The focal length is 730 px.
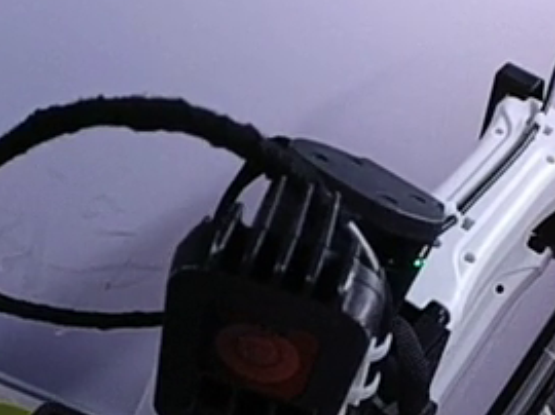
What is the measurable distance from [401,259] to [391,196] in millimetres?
22

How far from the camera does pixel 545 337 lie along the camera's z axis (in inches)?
29.26

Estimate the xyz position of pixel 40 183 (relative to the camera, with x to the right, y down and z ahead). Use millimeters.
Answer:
(-219, -22, 649)

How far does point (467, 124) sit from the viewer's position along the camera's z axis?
668mm

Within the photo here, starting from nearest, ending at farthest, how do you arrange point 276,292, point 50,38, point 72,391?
point 276,292, point 50,38, point 72,391

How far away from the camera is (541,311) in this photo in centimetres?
73.9

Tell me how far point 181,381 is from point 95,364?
2.021ft

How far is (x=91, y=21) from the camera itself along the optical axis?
608 mm

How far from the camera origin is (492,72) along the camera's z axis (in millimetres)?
655

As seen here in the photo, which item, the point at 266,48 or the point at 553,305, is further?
the point at 553,305

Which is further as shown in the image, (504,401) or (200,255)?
(504,401)

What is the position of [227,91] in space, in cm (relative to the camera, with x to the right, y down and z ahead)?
(-4.4, -10.3, 63.9)

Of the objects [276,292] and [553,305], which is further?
[553,305]

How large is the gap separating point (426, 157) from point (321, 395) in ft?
1.88

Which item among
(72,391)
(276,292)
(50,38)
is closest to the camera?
(276,292)

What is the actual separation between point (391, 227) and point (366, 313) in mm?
104

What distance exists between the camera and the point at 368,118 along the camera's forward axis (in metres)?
0.66

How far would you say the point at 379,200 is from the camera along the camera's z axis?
218 mm

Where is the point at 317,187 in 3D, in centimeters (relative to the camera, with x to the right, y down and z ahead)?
(0.7, -0.3, 13.0)

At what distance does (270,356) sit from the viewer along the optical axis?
0.397 ft

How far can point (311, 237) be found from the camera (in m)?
0.12

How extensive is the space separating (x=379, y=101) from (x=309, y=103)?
2.54 inches
